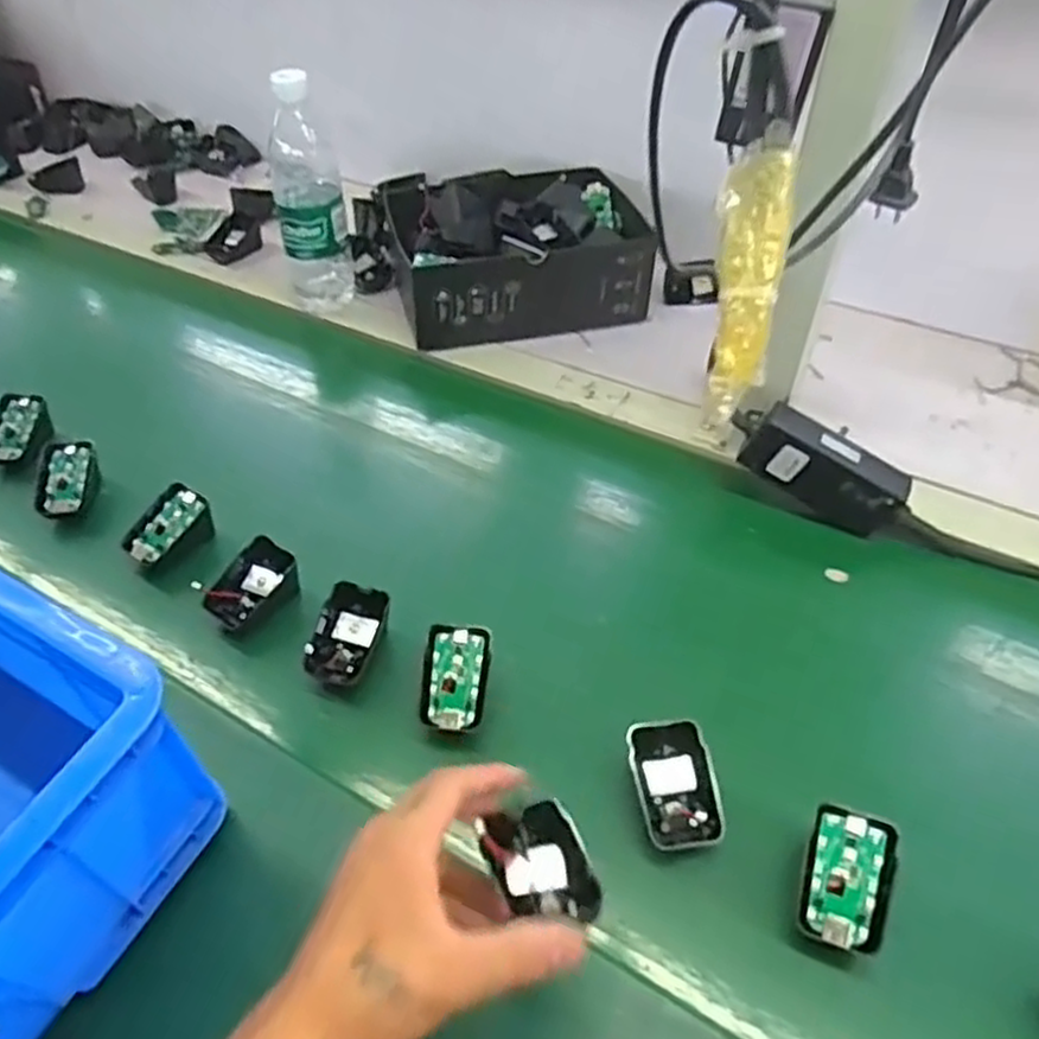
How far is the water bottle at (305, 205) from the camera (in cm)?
83.3
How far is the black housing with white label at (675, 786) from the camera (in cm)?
48.7
